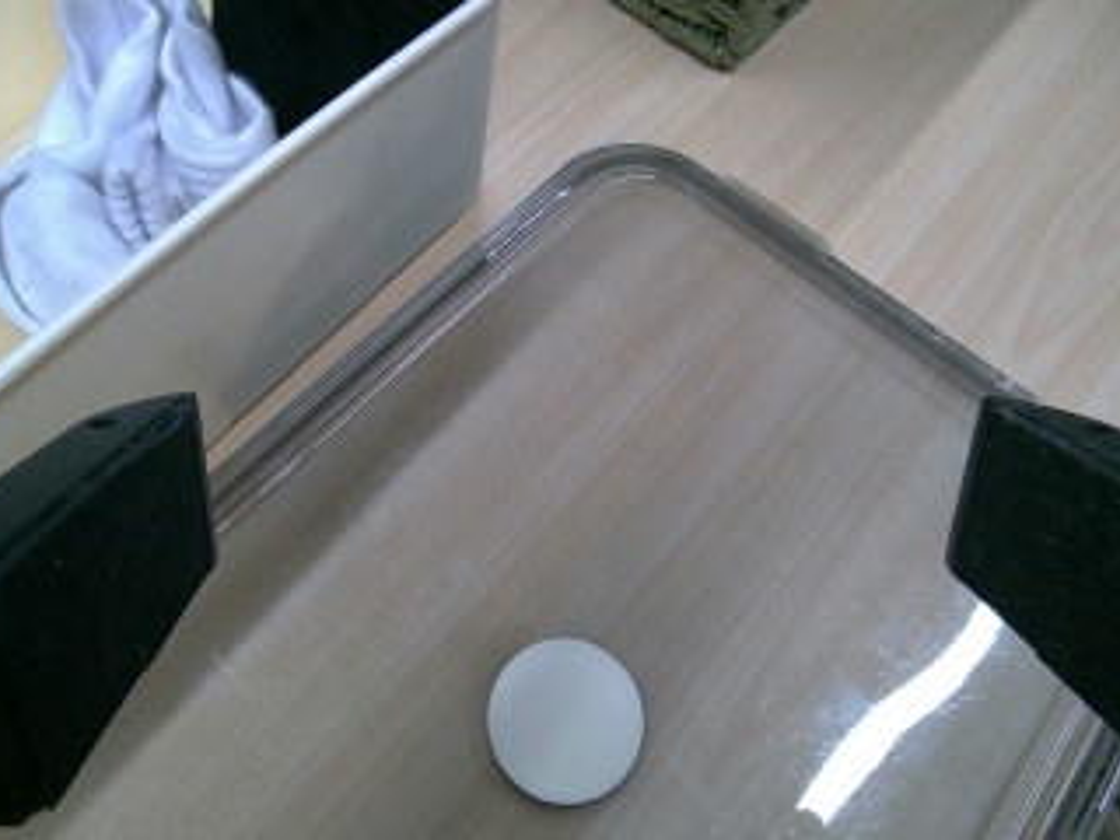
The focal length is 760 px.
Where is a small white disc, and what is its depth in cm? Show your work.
Pixel: (568, 719)
Opposite edges: (508, 664), (622, 777)
Apparent span = √((622 − 508)² + (777 − 664)²) = 161 px
Physical span ≈ 3.5 cm
Distance = focal length × physical span / apparent span = 760 × 3.5 / 161 = 16.5 cm
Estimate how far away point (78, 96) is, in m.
0.162
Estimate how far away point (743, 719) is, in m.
0.178
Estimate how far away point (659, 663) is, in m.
0.182
